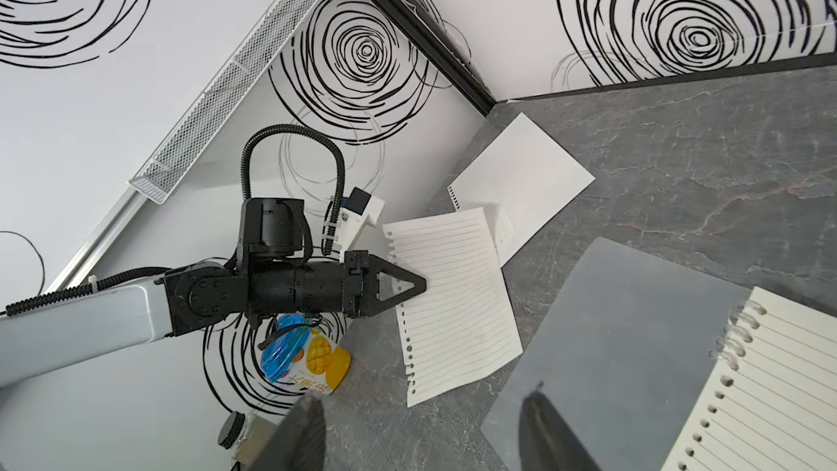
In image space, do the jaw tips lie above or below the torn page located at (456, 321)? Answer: The jaw tips appear below the torn page located at (456, 321) in the camera image.
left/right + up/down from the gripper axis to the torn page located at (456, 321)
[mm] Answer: Go 40 mm right and 284 mm down.
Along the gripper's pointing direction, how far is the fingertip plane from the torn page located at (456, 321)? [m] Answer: Around 0.314 m forward.
